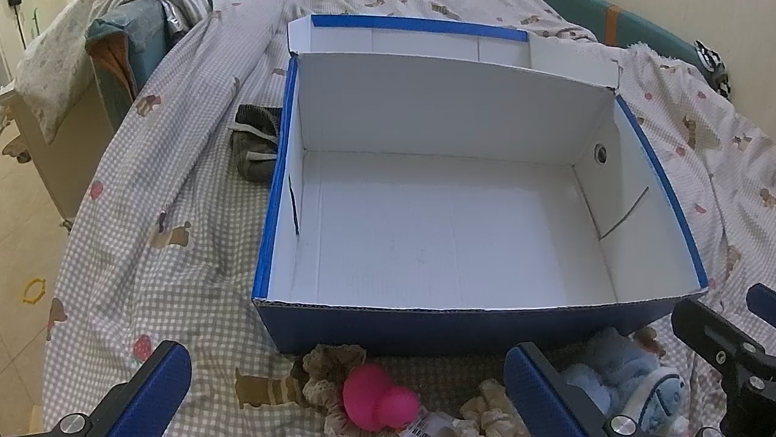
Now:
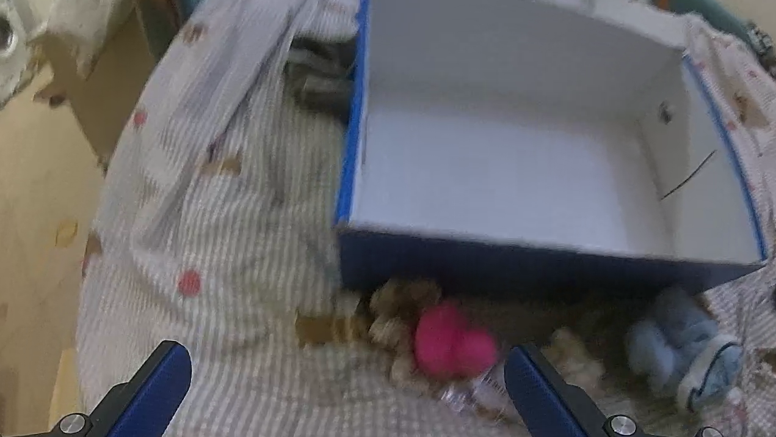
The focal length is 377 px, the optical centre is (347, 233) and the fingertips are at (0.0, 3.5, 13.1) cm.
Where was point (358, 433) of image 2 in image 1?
out of view
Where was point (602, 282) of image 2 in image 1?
[523, 334]
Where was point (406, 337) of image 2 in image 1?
[335, 397]
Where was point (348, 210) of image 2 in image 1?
[265, 289]
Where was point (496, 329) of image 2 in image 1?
[422, 385]
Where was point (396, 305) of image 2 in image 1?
[325, 368]
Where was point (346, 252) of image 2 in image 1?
[274, 322]
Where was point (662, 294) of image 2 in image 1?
[594, 338]
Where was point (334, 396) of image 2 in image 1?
out of view
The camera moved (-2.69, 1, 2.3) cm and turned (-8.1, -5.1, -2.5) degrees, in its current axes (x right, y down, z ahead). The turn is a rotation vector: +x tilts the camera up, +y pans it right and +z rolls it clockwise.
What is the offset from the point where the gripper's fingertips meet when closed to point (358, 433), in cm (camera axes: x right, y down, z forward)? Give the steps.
Same point in image 1: out of view, so can't triangulate
Depth ≈ 18.9 cm
Right of the camera ≈ 0.6 cm
Down from the camera ≈ 11.1 cm
From the fingertips = (right, down, depth) − fingertips = (0.6, 11.1, 18.9) − (0.0, 3.5, 13.1) = (0.6, 7.6, 5.8) cm
Would the fingertips close on that exact spot? no
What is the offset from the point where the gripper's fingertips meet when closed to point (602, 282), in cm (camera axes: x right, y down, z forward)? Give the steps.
Same point in image 1: (523, 334)
Lens distortion: too large to triangulate
Depth ≈ 20.2 cm
Right of the camera ≈ 16.5 cm
Down from the camera ≈ 3.1 cm
From the fingertips = (right, down, depth) − fingertips = (16.5, 3.1, 20.2) − (0.0, 3.5, 13.1) = (16.5, -0.4, 7.1) cm
Would the fingertips close on that exact spot? no
